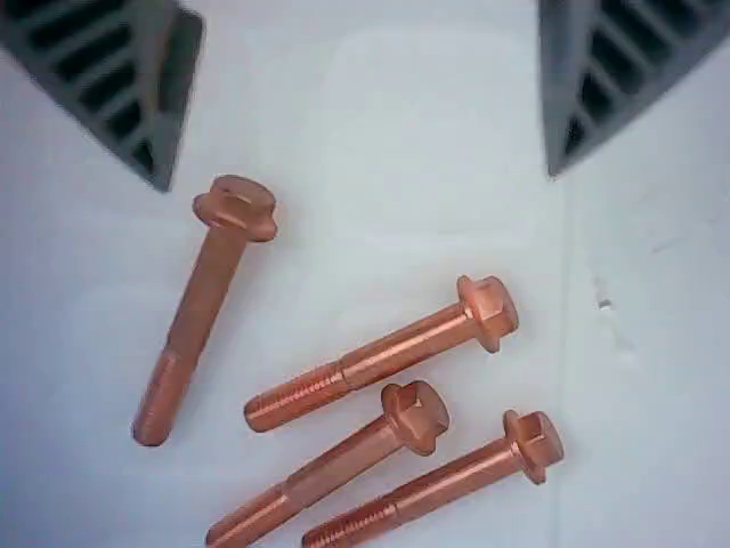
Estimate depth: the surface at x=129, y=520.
9.3in

